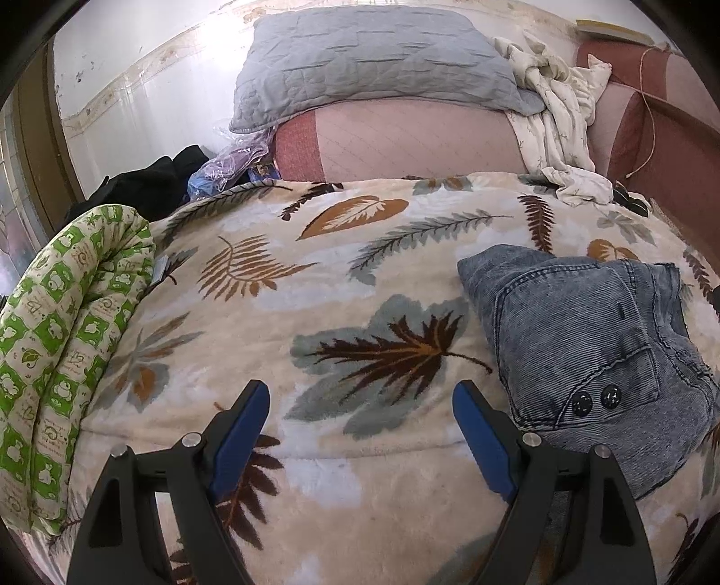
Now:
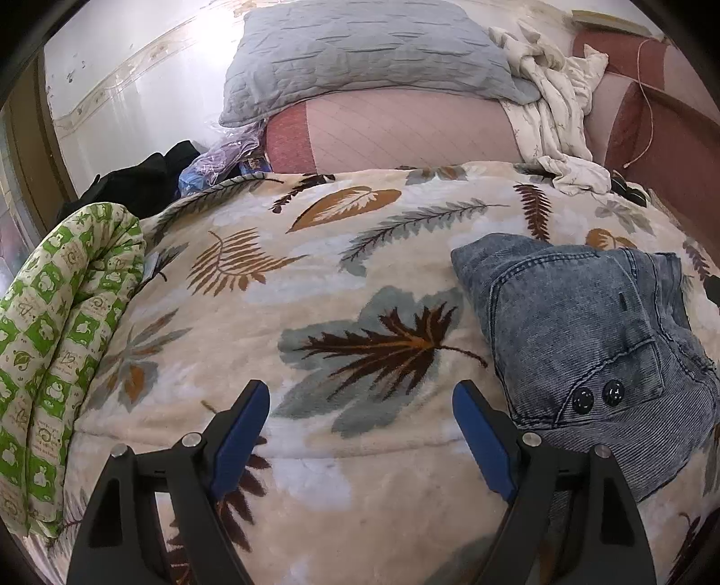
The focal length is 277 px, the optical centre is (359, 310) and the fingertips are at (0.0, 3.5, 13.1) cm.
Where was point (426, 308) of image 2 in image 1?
[434, 316]
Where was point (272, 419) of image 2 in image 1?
[286, 421]
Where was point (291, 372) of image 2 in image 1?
[303, 376]
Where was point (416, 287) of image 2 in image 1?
[423, 296]
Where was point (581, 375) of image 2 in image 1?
[580, 380]
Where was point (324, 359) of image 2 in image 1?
[335, 364]
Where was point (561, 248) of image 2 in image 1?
[563, 259]
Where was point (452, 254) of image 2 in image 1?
[458, 265]
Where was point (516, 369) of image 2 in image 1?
[519, 374]
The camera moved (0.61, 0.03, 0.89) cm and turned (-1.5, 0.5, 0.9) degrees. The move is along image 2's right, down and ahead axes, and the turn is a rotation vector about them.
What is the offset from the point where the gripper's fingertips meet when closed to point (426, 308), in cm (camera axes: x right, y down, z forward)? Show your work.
Match in image 1: (434, 316)
Lens distortion: small
Without the rotation = (434, 316) rotated by (1.5, -0.5, -0.9) degrees = (431, 308)
Parallax in x = 431 - 426 = 5 px, too small to triangulate
Depth ≈ 22.5 cm
Right of the camera ≈ 5.6 cm
Down from the camera ≈ -0.2 cm
Offset = (right, down, depth) - fingertips = (5.6, -0.2, 22.5) - (0.0, 3.5, 13.1) = (5.6, -3.7, 9.4) cm
Is that point where the fingertips would close? no
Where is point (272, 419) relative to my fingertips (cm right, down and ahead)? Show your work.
Match in image 1: (286, 421)
Lens distortion: small
Without the rotation = (286, 421) rotated by (1.5, -0.5, -0.9) degrees = (286, 414)
Parallax in x = 286 - 272 = 14 px
Pixels from centre = 286 - 359 = -73 px
Depth = (focal length × move right - pixels from centre × move ahead) / parallax = (277 × 0.61 - (-73) × 0.89) / 14 = (168.97 - (-64.97)) / 14 = 233.94 / 14 = 16.7 cm
Right of the camera ≈ -5.7 cm
Down from the camera ≈ 7.2 cm
Offset = (right, down, depth) - fingertips = (-5.7, 7.2, 16.7) - (0.0, 3.5, 13.1) = (-5.7, 3.7, 3.6) cm
Is that point where the fingertips would close? no
